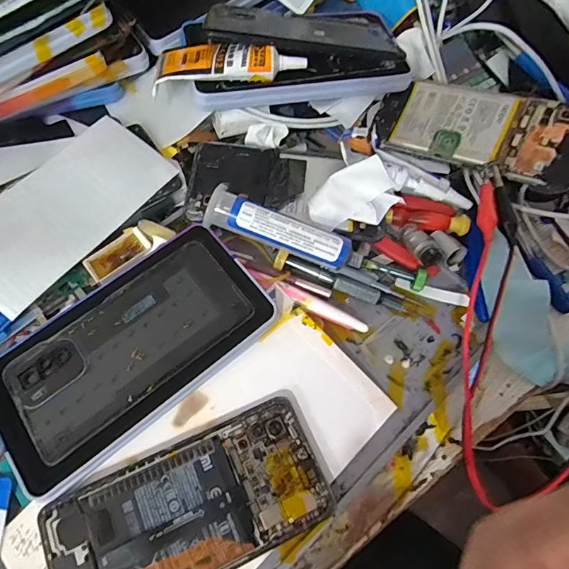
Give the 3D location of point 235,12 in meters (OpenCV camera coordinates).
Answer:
(-0.045, -0.246, 0.361)

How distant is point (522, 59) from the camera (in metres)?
0.381

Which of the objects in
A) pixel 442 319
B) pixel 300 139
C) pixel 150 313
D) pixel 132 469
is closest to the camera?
pixel 132 469

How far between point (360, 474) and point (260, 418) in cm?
7.4

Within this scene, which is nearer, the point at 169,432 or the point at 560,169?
the point at 169,432

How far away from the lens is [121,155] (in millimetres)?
320

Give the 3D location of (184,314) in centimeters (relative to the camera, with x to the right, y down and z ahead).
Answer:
(-7.1, 2.0, 28.3)

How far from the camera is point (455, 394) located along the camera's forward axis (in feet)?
0.978

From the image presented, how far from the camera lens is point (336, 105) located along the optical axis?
351 millimetres

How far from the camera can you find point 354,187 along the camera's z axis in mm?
316

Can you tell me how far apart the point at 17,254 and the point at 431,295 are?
0.305 m

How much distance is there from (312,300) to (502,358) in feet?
0.468

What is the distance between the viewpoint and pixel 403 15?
1.264 feet

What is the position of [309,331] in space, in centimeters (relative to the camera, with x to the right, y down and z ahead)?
(1.7, 3.3, 29.6)

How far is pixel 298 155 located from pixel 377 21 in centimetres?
16.2

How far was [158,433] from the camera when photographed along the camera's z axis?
264 millimetres

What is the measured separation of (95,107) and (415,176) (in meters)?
0.282

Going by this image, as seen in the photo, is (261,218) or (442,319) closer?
(261,218)

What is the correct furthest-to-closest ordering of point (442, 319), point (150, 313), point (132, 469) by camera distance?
1. point (442, 319)
2. point (150, 313)
3. point (132, 469)

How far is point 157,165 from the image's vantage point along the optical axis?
324 mm

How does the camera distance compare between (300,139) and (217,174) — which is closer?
(217,174)

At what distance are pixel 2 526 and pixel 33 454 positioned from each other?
4.1 centimetres

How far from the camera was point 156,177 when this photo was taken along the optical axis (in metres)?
0.320
